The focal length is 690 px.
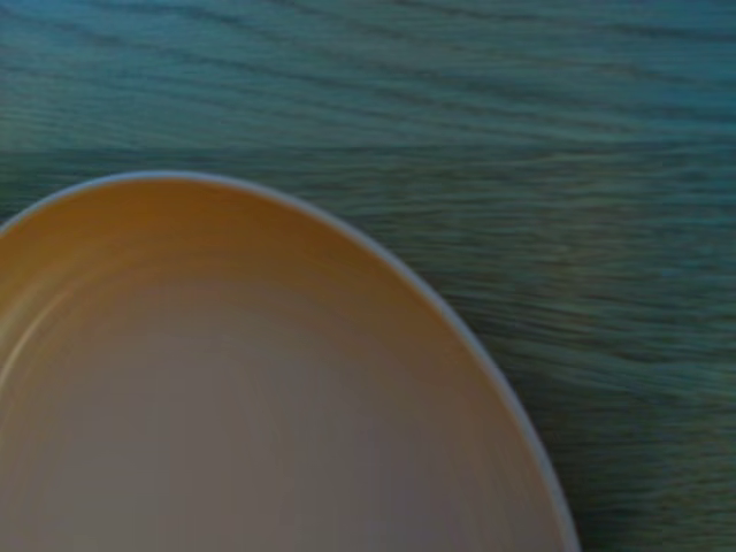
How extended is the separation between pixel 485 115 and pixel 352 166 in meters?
0.030

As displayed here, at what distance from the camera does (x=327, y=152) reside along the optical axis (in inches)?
5.93

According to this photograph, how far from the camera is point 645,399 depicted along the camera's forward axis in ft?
0.431

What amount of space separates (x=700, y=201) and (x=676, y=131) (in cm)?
1.4

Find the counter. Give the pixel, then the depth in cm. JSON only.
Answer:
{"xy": [553, 138], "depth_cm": 13.6}

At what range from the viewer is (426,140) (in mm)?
144

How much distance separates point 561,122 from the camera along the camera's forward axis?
135 mm

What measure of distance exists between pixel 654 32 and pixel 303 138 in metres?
0.073

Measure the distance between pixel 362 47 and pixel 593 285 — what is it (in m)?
0.069

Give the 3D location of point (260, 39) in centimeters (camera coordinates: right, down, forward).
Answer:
(-2.6, -5.4, 15.6)

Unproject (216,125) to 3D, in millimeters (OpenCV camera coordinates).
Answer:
(-37, -36, 159)

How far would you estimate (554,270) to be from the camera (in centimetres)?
13.6

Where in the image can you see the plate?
[253,391]

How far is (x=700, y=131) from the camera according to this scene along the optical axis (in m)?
0.128

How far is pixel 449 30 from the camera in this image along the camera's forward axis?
5.58 inches

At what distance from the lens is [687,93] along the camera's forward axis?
12.8cm
